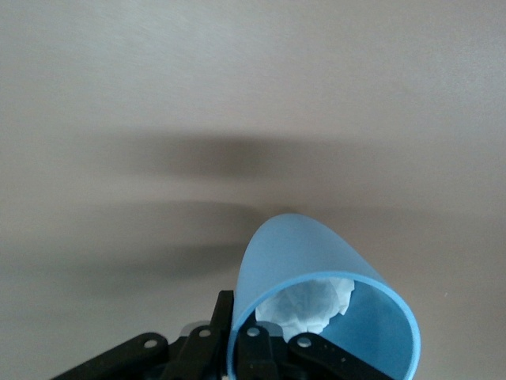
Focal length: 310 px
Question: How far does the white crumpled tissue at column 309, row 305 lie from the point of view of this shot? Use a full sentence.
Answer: The distance between the camera and the white crumpled tissue at column 309, row 305 comes out to 183 millimetres.

